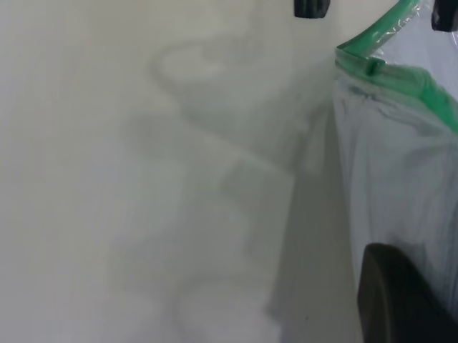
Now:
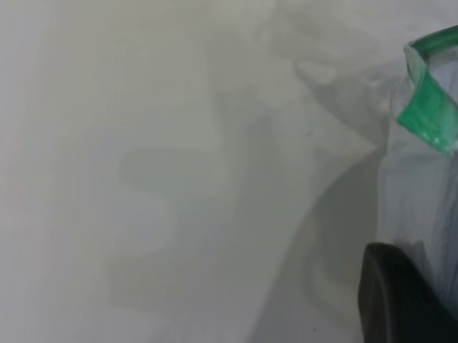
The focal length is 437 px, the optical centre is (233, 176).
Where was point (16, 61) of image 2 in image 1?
out of view
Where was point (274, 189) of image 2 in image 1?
[250, 166]
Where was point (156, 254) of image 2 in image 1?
[119, 247]
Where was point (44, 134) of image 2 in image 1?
out of view
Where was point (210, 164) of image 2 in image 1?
[177, 141]
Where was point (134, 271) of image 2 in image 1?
[95, 267]
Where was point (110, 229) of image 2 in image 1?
[66, 221]
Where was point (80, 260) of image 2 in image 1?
[33, 259]
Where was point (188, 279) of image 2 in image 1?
[156, 274]
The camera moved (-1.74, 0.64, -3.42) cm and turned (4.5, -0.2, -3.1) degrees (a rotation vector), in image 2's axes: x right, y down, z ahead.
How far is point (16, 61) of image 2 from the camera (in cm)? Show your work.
In image 1: out of view, so can't triangulate
Depth ≈ 37.2 cm
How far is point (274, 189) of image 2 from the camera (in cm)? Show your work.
In image 1: (250, 166)
Lens distortion: small
Corrected for the turn = (250, 166) rotated by (-4.5, 0.2, 3.1) degrees = (251, 201)
Shift in x = 251 - 274 = -23 px
Pixels from centre = 251 - 233 = 18 px
Depth = (focal length × move right - pixels from centre × move ahead) / shift = (437 × (-1.74) - 18 × (-3.42)) / (-23) = (-760.38 - (-61.56)) / (-23) = -698.82 / (-23) = 30.4 cm
